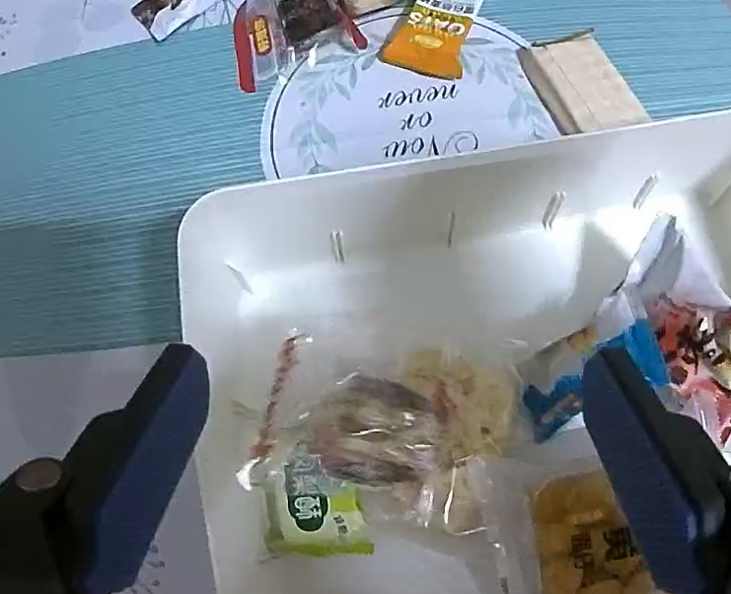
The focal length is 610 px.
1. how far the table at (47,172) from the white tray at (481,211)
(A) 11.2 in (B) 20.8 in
A
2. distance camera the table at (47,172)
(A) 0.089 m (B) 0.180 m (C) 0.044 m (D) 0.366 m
D
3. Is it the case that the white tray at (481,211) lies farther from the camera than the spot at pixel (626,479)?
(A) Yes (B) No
A
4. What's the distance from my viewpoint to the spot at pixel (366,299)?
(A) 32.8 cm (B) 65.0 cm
A
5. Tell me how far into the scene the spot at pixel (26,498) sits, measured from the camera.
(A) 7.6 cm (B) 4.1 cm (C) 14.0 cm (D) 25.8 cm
A
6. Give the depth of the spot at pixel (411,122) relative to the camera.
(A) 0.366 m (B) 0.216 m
A
